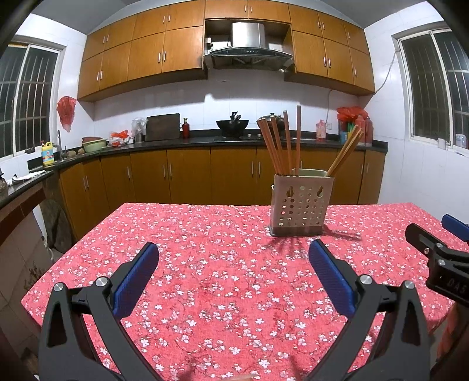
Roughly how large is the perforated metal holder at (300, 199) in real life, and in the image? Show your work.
Physical span ≈ 15.8 cm
Opposite edges: (298, 236), (304, 168)
Span in pixels = sqrt((304 - 298)^2 + (236 - 168)^2) = 68 px
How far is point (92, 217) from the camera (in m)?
1.304
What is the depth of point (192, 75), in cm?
159.6
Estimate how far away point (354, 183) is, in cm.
160.3
